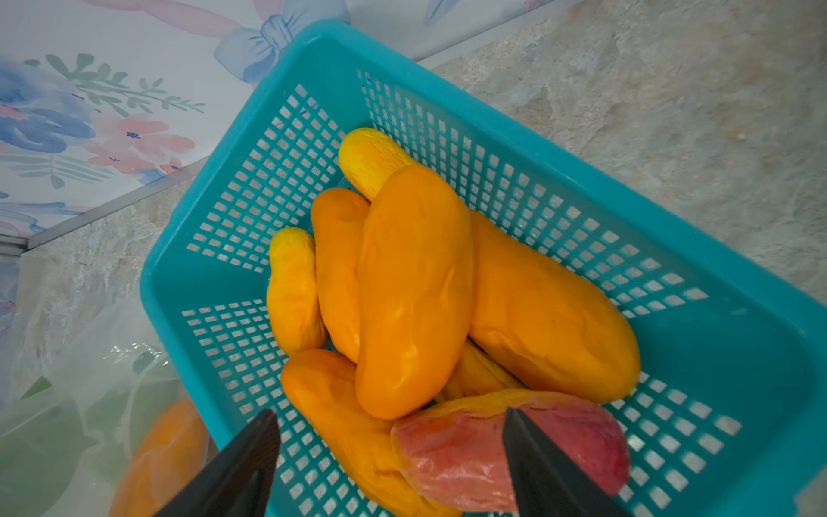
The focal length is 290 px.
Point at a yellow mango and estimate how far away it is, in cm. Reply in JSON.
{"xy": [371, 157], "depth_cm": 25.0}
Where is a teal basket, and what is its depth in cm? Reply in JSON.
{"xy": [722, 417], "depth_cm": 13.7}
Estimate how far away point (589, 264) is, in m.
0.185
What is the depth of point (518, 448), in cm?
8.6
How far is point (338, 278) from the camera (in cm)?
23.7
